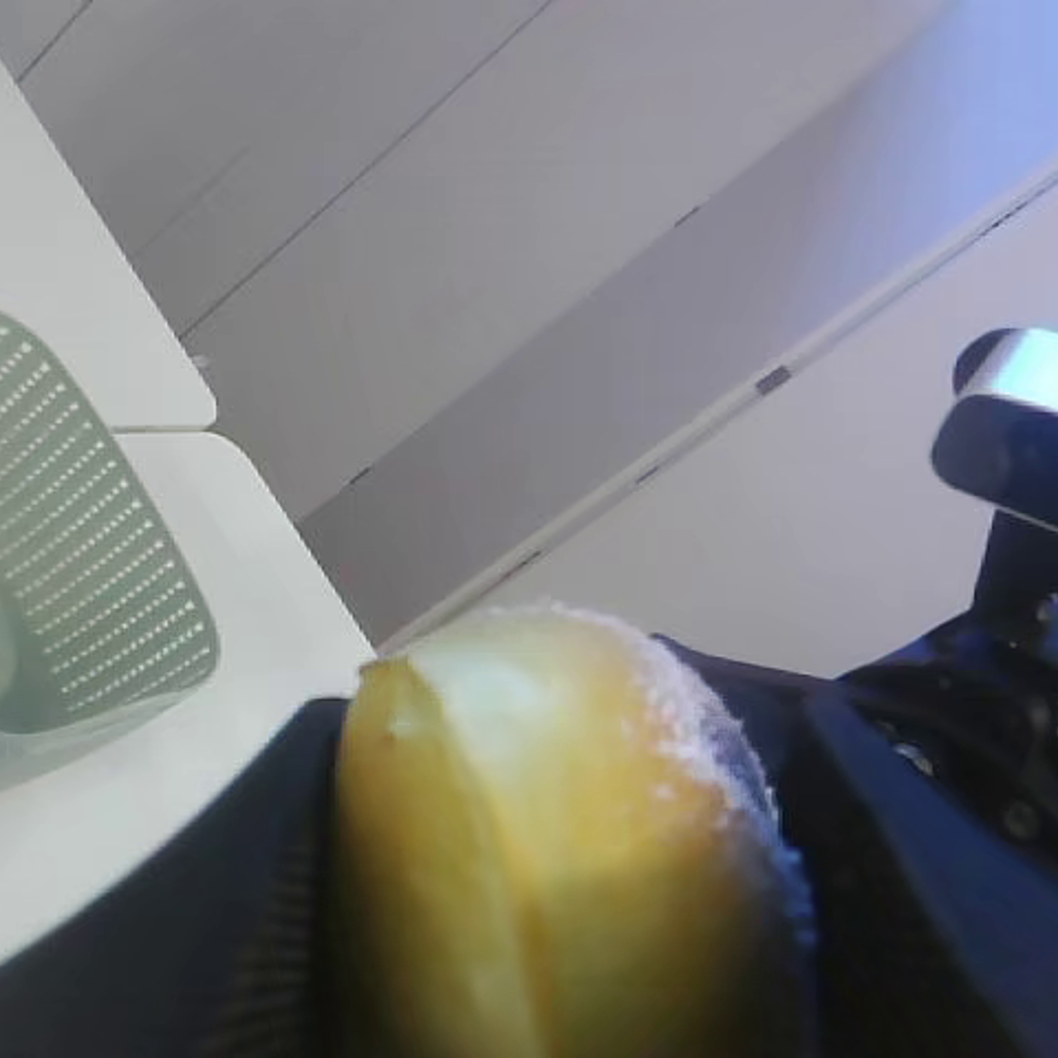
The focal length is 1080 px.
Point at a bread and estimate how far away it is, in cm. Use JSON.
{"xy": [567, 880], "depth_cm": 8.7}
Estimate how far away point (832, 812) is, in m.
0.099
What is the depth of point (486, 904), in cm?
8.6
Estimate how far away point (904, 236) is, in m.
1.328
